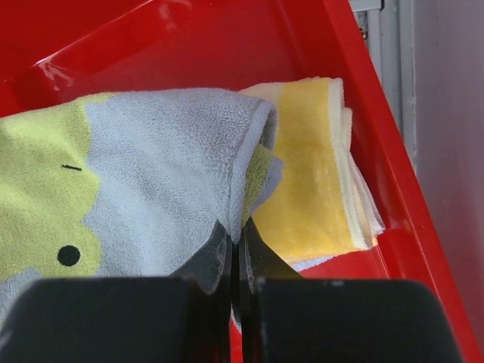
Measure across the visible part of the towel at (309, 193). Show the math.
Physical size ≈ 12.7 cm
Edge pixels: (279, 83), (328, 258)
Size in the image = √((328 − 279)² + (258 − 83)²) = 182 px
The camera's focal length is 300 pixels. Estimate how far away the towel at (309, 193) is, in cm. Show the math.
Depth = focal length × physical size ÷ size in the image = 300 × 12.7 ÷ 182 = 20.9 cm
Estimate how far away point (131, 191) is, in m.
0.19
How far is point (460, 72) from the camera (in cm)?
21.4
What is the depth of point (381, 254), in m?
0.25
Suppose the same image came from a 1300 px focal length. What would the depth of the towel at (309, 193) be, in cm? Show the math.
Depth = focal length × physical size ÷ size in the image = 1300 × 12.7 ÷ 182 = 90.7 cm
